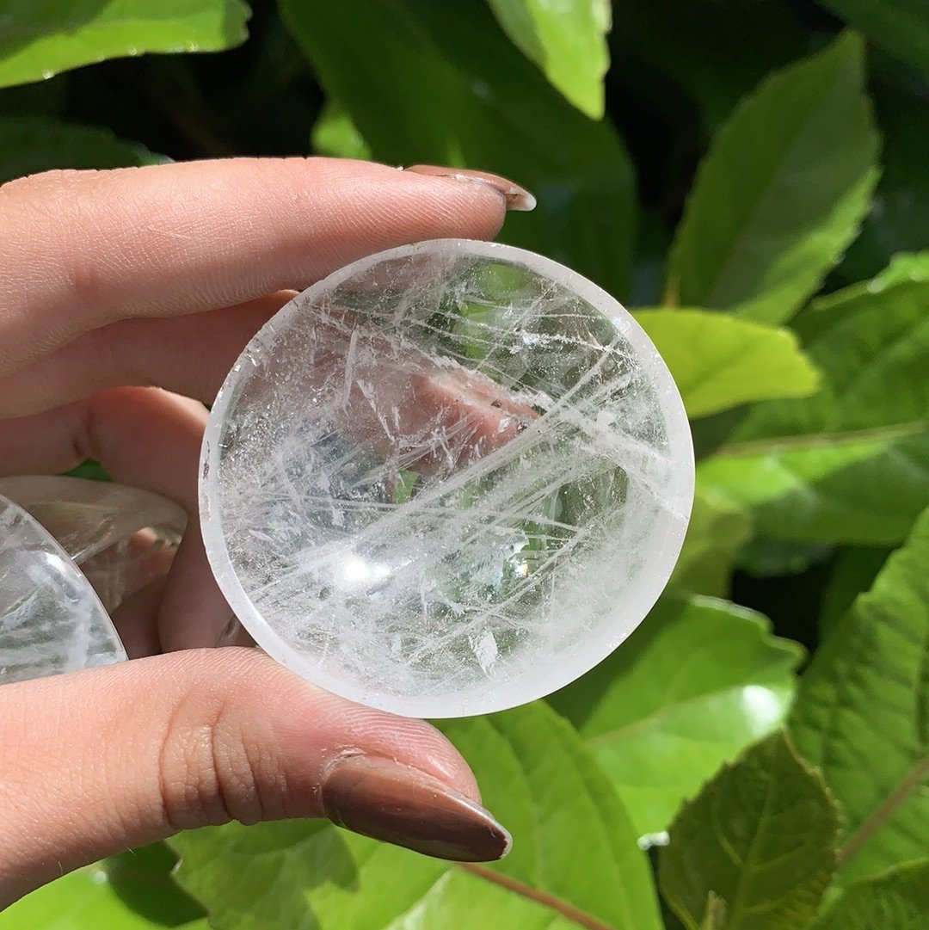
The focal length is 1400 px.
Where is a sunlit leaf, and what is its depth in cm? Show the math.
Location: (680, 701)
Edges: (605, 770), (766, 623)
Size in pixels = sqrt((766 - 605)**2 + (770 - 623)**2) = 218 px
Real size ~ 3.6 cm
Distance from the camera = focal length * real size / size in pixels = 1400 * 3.6 / 218 = 23.1 cm
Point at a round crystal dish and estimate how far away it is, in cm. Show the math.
Location: (446, 478)
Edges: (212, 563), (677, 392)
Size in pixels = sqrt((677 - 212)**2 + (563 - 392)**2) = 495 px
Real size ~ 6.0 cm
Distance from the camera = focal length * real size / size in pixels = 1400 * 6.0 / 495 = 17.0 cm
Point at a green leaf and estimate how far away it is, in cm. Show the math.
Location: (779, 191)
Edges: (715, 308), (860, 43)
Size in pixels = sqrt((860 - 715)**2 + (308 - 43)**2) = 302 px
Real size ~ 5.1 cm
Distance from the camera = focal length * real size / size in pixels = 1400 * 5.1 / 302 = 23.6 cm
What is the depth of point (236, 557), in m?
0.164
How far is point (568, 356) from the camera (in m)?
0.171
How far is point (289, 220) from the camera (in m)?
0.176
